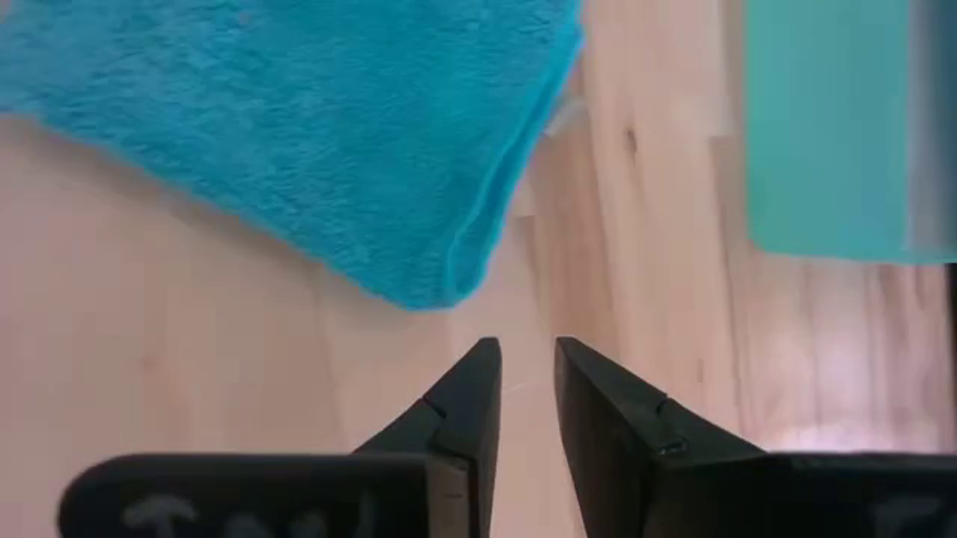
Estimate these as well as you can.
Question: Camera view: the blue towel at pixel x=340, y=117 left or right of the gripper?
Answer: left

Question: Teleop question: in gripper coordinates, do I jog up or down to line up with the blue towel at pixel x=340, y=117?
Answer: up

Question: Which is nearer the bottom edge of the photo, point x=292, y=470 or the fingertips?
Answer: point x=292, y=470

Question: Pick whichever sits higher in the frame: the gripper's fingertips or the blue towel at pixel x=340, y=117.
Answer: the blue towel at pixel x=340, y=117

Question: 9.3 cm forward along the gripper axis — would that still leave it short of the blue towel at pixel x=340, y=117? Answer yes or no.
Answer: no

